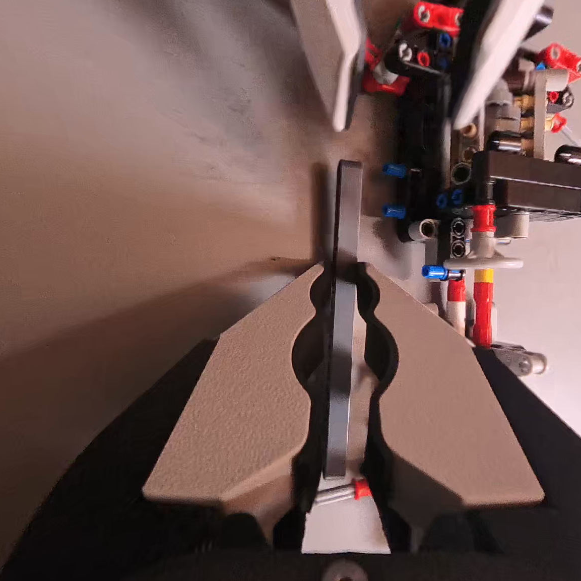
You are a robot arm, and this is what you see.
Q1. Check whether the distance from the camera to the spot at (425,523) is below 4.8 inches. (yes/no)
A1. yes

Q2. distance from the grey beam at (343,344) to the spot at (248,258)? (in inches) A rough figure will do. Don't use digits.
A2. two inches

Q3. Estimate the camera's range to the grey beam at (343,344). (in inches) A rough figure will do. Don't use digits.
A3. six inches

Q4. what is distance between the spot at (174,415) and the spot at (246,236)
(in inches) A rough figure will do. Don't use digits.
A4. three inches

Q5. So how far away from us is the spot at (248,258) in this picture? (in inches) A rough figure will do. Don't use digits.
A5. six inches

